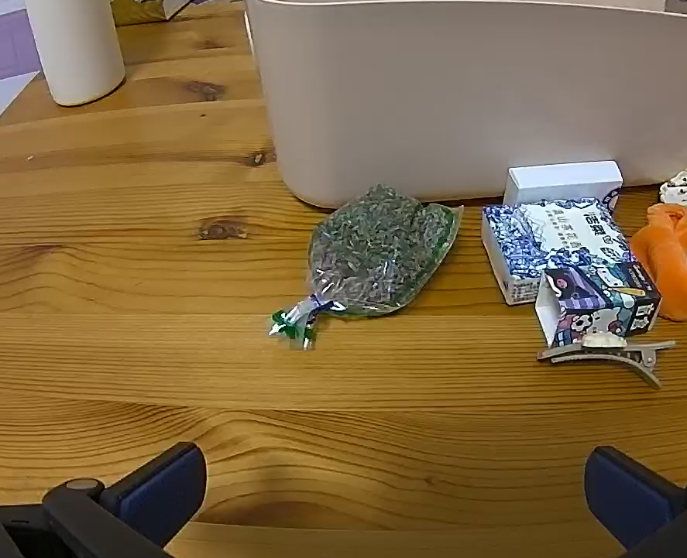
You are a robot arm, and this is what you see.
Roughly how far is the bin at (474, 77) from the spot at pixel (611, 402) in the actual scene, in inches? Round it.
6in

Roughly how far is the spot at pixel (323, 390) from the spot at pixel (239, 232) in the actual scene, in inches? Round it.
4in

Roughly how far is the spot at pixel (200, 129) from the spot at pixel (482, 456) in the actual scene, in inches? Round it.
11in

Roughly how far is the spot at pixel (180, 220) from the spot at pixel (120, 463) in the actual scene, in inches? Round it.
6in

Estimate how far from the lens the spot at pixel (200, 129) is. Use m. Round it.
0.36m

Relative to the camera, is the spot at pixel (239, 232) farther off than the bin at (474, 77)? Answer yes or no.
yes

